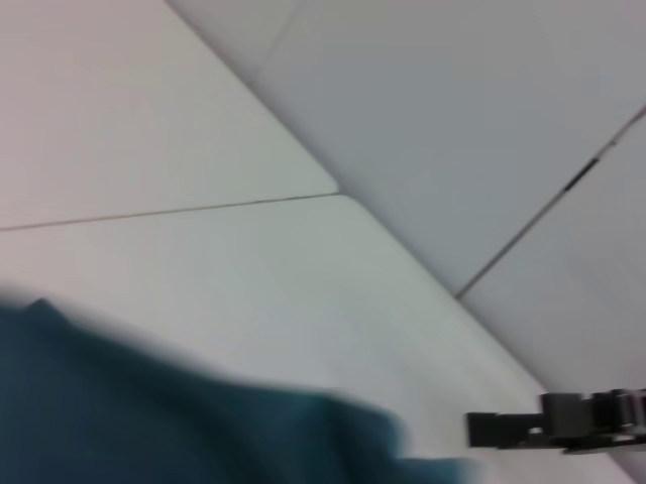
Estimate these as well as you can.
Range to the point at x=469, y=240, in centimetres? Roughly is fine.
Around 66 centimetres.
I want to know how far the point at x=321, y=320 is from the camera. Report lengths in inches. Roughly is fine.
Around 19 inches.
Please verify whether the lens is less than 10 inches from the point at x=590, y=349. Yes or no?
No.
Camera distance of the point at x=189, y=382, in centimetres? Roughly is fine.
Around 36 centimetres.
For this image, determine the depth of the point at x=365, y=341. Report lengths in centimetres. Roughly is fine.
Around 50 centimetres.
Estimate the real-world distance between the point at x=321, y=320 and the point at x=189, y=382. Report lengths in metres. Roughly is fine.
Around 0.15 metres.
